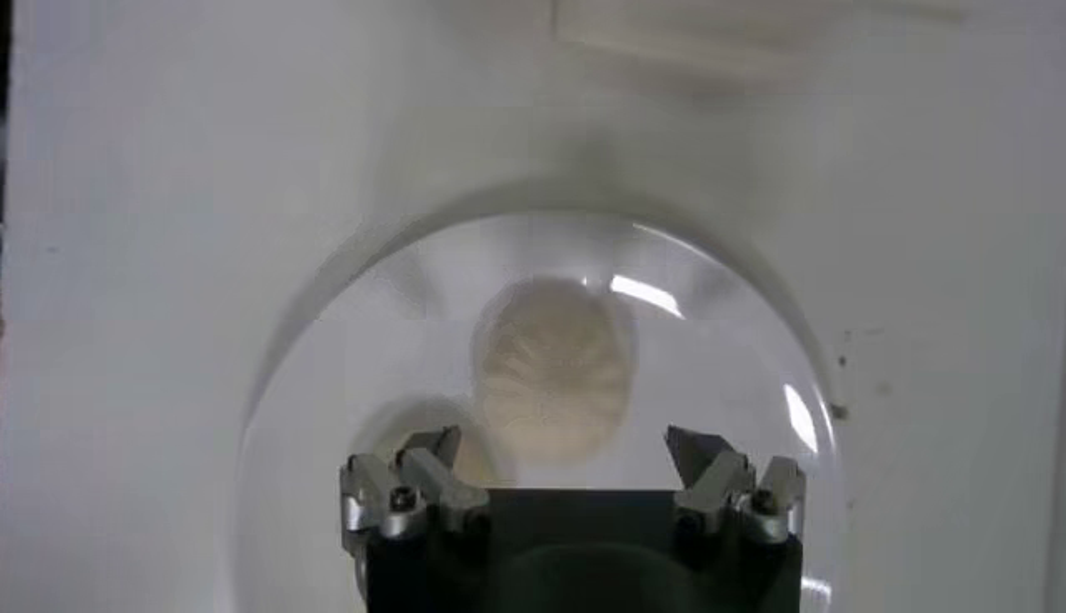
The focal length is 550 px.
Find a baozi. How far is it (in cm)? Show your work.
Pixel: (553, 370)
Endpoints: (547, 462), (559, 279)
Apparent size = sqrt((559 - 547)^2 + (462 - 279)^2) = 183 px
Actual size ≈ 9.8 cm
Distance from the camera = focal length * actual size / apparent size = 550 * 9.8 / 183 = 29.5 cm
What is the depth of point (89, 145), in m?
0.265
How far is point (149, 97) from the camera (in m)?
0.268
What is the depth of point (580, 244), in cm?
26.9
